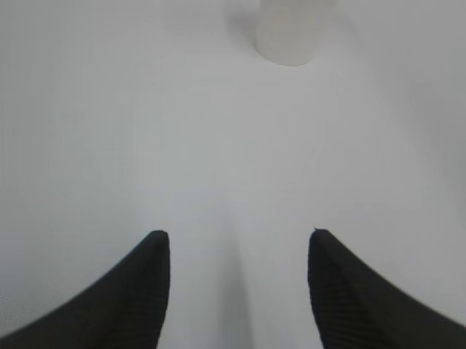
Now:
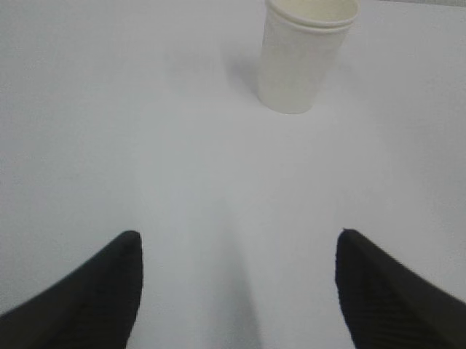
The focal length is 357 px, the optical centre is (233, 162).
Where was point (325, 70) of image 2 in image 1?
[325, 19]
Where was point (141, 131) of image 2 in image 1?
[139, 78]
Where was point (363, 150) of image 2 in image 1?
[360, 102]
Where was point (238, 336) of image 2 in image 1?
[232, 264]
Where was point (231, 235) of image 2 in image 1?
[227, 177]
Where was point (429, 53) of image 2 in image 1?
[431, 12]
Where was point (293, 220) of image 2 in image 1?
[288, 165]
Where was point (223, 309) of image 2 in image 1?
[218, 241]
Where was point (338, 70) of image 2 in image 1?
[338, 25]
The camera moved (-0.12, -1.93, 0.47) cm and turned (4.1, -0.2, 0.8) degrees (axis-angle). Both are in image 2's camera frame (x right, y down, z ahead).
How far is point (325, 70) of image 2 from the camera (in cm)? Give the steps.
Match in image 1: (325, 19)
Lens distortion: small
Corrected for the turn = (325, 19) rotated by (-4.1, 0.2, -0.8) degrees = (322, 47)
Shift in y = 47 - 70 = -23 px
Pixels from centre = 47 - 162 = -115 px
Depth = (focal length * move down - pixels from centre * move ahead) / shift = (357 * (-1.93) - (-115) * 0.47) / (-23) = (-689.01 - (-54.05)) / (-23) = -634.96 / (-23) = 27.6 cm
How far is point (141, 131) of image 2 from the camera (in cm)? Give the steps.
Match in image 1: (139, 78)
Lens distortion: small
Corrected for the turn = (139, 78) rotated by (-4.1, 0.2, -0.8) degrees = (141, 106)
Shift in y = 106 - 131 = -25 px
Pixels from centre = 106 - 162 = -56 px
Depth = (focal length * move down - pixels from centre * move ahead) / shift = (357 * (-1.93) - (-56) * 0.47) / (-25) = (-689.01 - (-26.32)) / (-25) = -662.69 / (-25) = 26.5 cm
